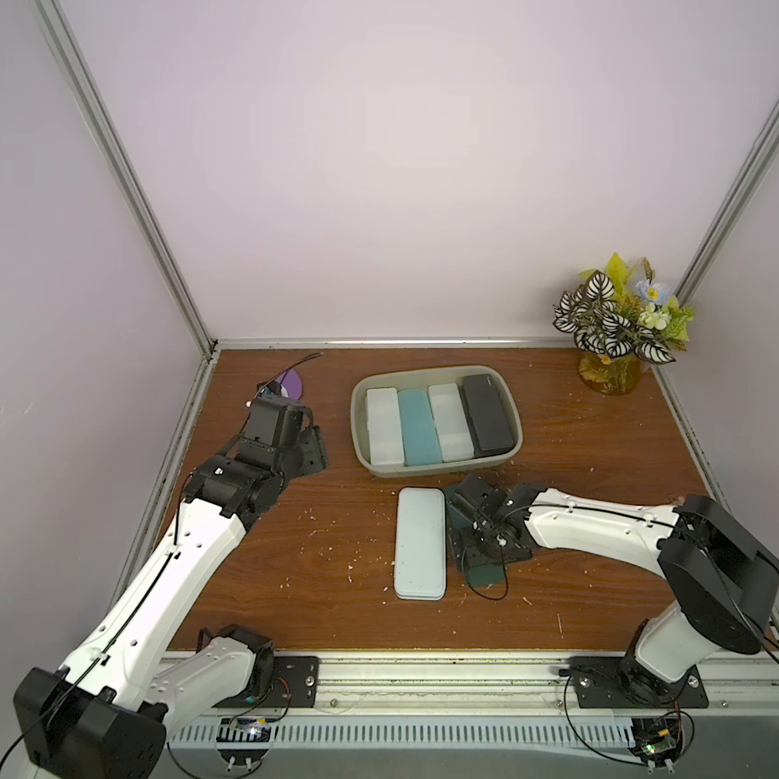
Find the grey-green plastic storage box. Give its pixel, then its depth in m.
(449, 417), 1.056 m
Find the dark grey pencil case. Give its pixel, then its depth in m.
(491, 429), 1.010 m
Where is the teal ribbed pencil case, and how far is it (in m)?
(420, 436), 1.035 m
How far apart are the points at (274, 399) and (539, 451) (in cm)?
63.4
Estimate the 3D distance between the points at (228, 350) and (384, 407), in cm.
48.3
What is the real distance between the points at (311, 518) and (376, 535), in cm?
13.7
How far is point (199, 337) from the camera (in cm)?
121.8
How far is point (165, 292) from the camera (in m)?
1.095
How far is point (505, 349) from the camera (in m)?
1.237
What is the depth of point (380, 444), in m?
0.982
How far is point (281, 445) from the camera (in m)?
0.582
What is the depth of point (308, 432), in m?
0.687
